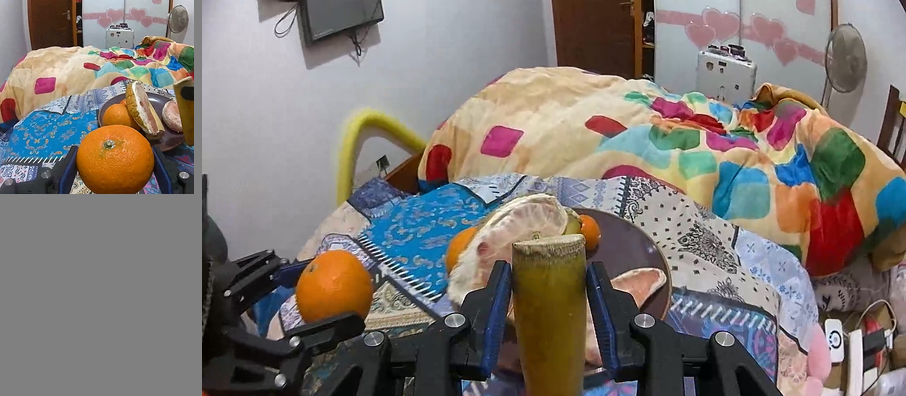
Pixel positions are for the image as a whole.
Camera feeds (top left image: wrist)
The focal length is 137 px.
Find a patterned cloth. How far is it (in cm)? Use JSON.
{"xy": [38, 130], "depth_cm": 25.6}
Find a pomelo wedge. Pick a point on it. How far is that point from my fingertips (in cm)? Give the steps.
Where the fingertips would meet: at (115, 148), depth ≈ 13.1 cm
Pomelo wedge: at (144, 110), depth ≈ 19.9 cm
Forward = object depth - fingertip depth = 19.9 - 13.1 = 6.8 cm
Right of the fingertips ≈ 4.3 cm
Down from the fingertips ≈ -3.9 cm
Straight-line distance = √(forward² + right² + down²) = √(6.8² + 4.3² + (-3.9)²) = 8.9 cm
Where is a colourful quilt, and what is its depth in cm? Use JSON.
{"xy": [93, 70], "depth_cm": 56.8}
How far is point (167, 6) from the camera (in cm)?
157.3
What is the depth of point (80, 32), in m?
1.693
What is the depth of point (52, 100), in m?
0.453
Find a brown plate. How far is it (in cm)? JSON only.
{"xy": [173, 141], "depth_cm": 22.4}
